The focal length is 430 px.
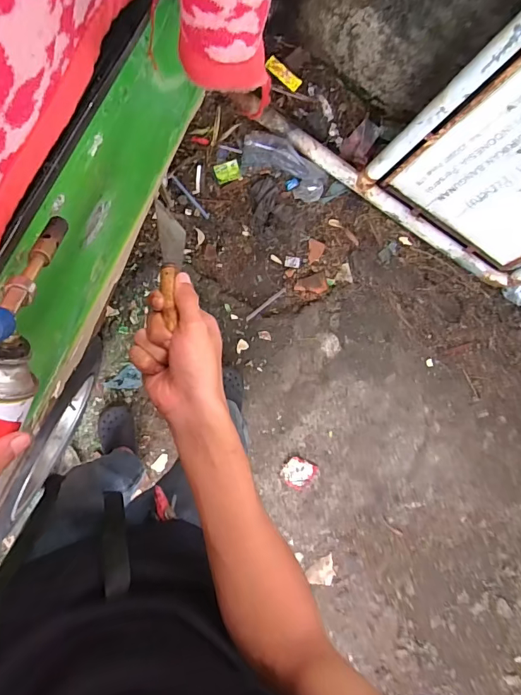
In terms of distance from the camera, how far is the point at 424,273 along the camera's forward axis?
4.774 feet

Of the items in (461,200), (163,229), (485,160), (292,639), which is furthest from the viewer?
(461,200)

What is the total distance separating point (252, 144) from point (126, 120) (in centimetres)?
100.0

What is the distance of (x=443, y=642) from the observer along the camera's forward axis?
5.113ft

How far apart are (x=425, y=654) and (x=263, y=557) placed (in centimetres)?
153.7

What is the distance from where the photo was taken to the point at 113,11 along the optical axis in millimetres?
322

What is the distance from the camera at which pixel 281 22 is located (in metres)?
1.229

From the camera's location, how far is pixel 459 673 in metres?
1.558

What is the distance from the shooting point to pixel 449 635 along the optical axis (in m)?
1.568

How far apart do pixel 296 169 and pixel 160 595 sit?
4.088ft

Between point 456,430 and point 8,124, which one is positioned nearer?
point 8,124

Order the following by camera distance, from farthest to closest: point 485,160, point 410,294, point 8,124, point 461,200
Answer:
point 410,294, point 461,200, point 485,160, point 8,124

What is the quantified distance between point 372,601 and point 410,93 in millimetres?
1622

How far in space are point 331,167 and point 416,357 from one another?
68.0 centimetres

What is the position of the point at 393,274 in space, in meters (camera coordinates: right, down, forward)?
(0.436, -0.242, 1.422)

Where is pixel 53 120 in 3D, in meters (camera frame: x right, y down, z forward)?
(-0.155, -0.170, 0.309)

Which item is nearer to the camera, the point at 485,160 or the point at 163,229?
the point at 163,229

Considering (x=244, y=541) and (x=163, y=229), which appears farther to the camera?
(x=163, y=229)

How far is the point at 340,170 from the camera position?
134.0 cm

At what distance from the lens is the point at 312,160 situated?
131.9 centimetres

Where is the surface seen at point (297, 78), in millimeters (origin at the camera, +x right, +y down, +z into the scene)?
(116, -845, 1315)

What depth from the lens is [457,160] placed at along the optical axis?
47.39 inches

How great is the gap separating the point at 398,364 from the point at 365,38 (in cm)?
98.0
